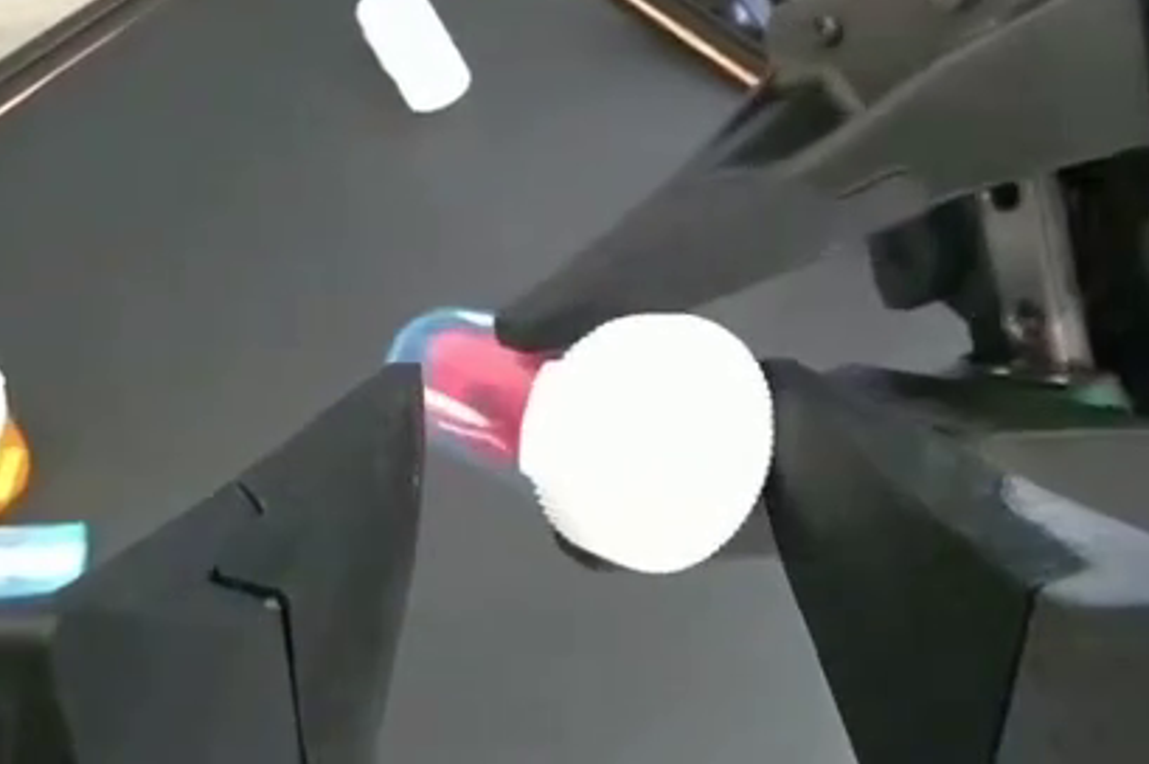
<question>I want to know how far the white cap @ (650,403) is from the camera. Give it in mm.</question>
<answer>94 mm</answer>
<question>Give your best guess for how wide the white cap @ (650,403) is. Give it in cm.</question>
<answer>2.6 cm</answer>
